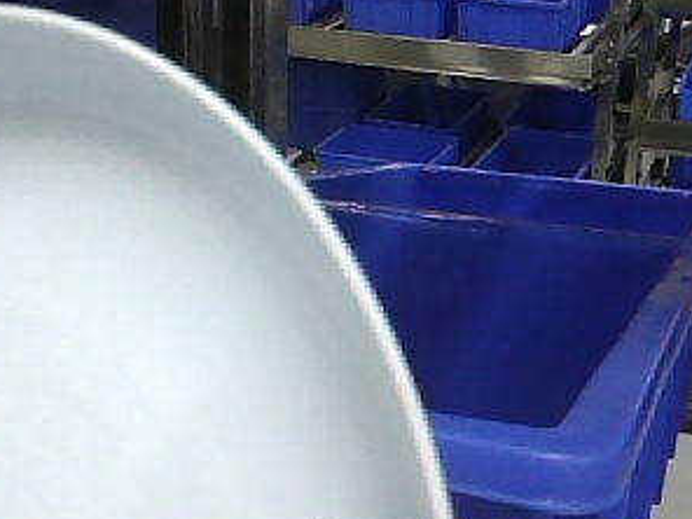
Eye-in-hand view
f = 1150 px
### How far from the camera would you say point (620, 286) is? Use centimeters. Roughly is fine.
72

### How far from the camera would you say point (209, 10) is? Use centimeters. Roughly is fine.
116

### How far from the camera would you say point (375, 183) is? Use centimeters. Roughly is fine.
108

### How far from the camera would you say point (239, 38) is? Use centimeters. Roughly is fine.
117

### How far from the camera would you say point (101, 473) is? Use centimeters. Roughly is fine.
17

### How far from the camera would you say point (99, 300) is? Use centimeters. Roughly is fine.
17

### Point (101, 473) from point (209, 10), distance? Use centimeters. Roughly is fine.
102

